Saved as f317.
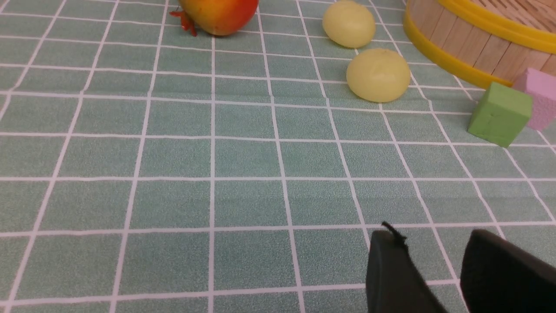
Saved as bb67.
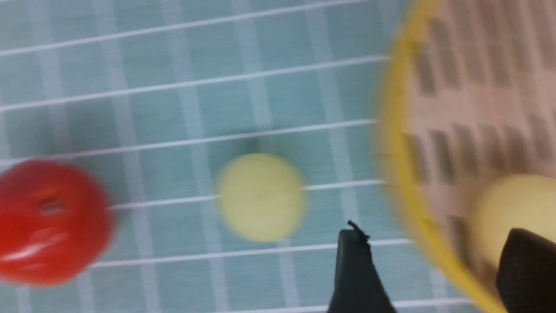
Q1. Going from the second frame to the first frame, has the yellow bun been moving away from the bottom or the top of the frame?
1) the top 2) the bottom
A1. 2

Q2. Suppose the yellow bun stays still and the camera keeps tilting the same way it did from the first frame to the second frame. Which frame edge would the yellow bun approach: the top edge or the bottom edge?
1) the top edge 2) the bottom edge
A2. 2

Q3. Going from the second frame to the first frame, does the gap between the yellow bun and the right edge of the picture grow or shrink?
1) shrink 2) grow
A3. 1

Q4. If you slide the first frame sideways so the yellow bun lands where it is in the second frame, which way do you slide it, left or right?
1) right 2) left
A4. 2

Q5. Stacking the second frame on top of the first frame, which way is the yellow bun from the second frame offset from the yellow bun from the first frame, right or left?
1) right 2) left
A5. 2

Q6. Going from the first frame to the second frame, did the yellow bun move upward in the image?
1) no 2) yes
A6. 1

